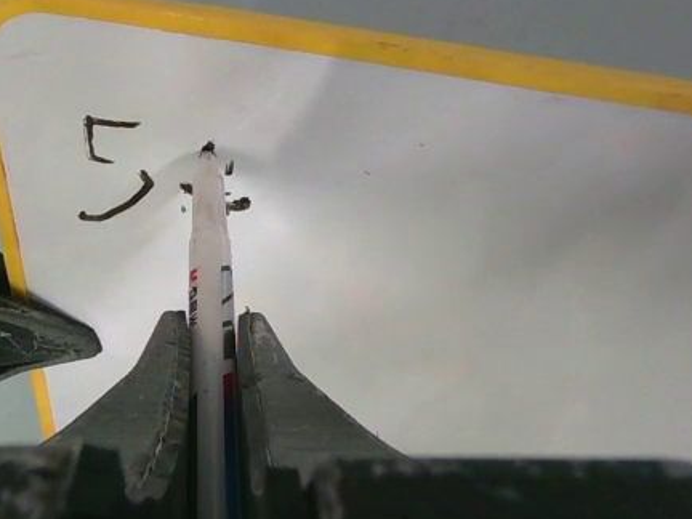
**Estimate the distance that separates the surface at (x=31, y=12) and the surface at (x=85, y=106).
(a) 0.074 metres (b) 0.122 metres (c) 0.027 metres (d) 0.045 metres**
c

**Distance of the surface at (x=580, y=442) from the lens?
(a) 0.070 metres (b) 0.103 metres (c) 0.154 metres (d) 0.229 metres**
d

**Which one is closer up, the surface at (x=157, y=438) or the surface at (x=31, y=12)?
(a) the surface at (x=31, y=12) (b) the surface at (x=157, y=438)**
b

